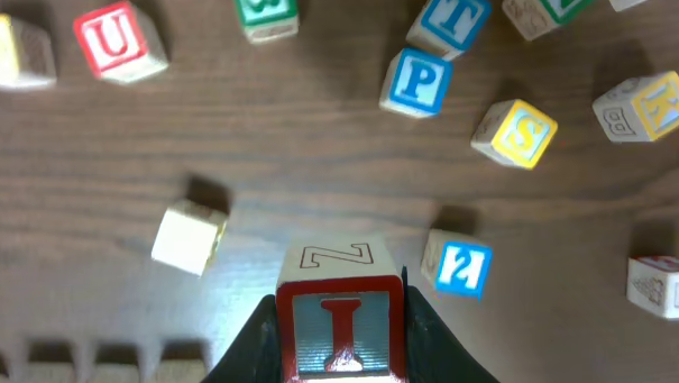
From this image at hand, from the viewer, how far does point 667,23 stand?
0.24m

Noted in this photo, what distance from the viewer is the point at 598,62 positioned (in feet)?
0.78

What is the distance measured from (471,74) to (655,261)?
17.7cm

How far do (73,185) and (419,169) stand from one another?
218 mm

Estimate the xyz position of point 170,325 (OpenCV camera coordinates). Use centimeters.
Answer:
(-11.3, 8.9, 23.8)

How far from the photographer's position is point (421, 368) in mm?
72

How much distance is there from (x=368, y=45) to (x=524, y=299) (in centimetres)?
20.1

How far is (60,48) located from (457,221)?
26.8 cm

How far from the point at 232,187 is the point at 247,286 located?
0.07 meters

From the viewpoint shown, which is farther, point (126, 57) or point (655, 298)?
point (655, 298)

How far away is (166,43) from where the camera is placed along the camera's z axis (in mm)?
214

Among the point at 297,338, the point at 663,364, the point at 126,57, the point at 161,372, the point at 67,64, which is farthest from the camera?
the point at 663,364

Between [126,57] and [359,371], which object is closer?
[359,371]

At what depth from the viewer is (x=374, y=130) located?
0.23 metres

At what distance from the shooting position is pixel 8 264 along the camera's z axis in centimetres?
22.5

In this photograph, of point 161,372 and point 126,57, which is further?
point 161,372

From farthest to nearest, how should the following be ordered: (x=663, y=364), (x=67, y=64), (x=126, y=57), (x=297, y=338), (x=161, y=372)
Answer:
(x=663, y=364) → (x=161, y=372) → (x=67, y=64) → (x=126, y=57) → (x=297, y=338)

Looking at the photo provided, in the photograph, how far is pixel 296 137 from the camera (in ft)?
0.75

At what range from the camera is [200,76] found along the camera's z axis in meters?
0.22

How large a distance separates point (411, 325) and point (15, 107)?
0.26m

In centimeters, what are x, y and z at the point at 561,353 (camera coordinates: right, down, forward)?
(16.0, 11.6, 26.4)

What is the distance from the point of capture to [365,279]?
8.5 cm

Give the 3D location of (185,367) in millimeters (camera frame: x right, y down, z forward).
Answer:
(-101, 116, 236)
